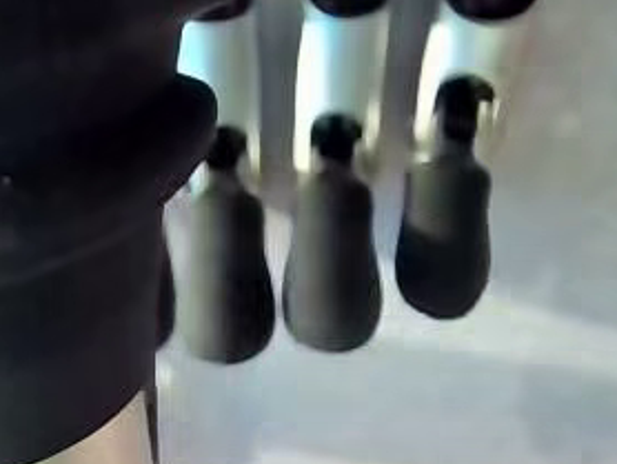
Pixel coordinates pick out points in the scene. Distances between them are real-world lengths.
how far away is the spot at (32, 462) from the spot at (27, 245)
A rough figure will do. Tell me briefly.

About 3 cm.

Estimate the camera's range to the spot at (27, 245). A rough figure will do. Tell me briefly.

Estimated at 5 cm.

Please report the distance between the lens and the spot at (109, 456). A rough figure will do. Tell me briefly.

About 7 cm.

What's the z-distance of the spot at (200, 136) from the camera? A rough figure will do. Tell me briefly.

Somewhere near 6 cm.

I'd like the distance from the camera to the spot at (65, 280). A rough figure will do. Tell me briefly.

Around 6 cm.

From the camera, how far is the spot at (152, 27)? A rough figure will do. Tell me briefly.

Approximately 5 cm.

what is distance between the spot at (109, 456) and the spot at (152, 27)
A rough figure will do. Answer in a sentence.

I get 5 cm.

